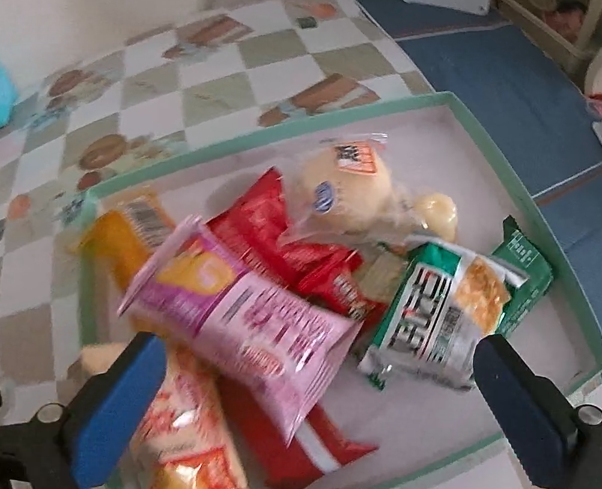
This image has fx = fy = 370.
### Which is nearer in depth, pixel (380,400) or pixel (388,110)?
pixel (380,400)

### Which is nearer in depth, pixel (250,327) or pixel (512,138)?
pixel (250,327)

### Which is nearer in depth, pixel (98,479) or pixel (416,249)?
pixel (98,479)

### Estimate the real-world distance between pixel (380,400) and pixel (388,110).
20.0cm

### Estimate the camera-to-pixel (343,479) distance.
17.0cm

